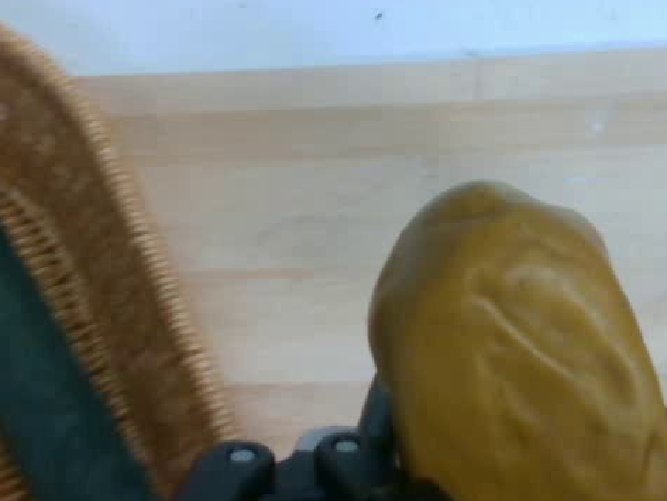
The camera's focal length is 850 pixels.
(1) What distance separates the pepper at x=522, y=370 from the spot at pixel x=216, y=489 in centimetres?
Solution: Best guess: 4.8 centimeters.
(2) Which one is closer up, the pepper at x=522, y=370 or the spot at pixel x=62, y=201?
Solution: The pepper at x=522, y=370 is in front.
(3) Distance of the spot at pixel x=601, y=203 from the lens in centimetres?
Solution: Approximately 35.9 centimeters.
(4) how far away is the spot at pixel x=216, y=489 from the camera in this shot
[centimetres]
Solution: I'd estimate 12.1 centimeters.
